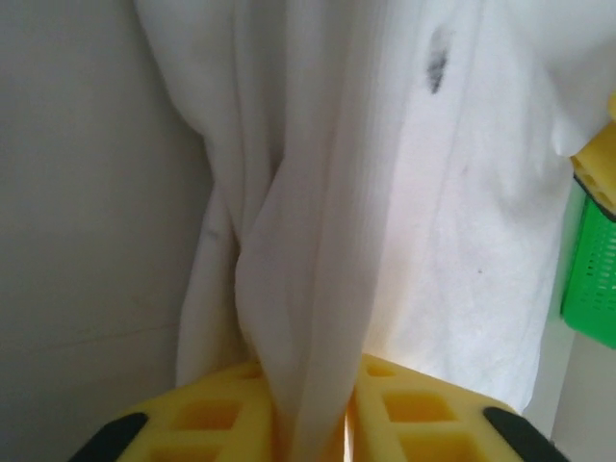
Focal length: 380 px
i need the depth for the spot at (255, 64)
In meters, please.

Roughly 0.08 m.

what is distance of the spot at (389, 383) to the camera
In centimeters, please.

7 cm from the camera.

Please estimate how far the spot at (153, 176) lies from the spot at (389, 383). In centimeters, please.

Around 6 cm, point to point.

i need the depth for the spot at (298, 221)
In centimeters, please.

Depth: 8 cm.

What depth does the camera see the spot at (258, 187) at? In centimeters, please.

About 8 cm from the camera.

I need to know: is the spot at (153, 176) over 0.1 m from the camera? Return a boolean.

false

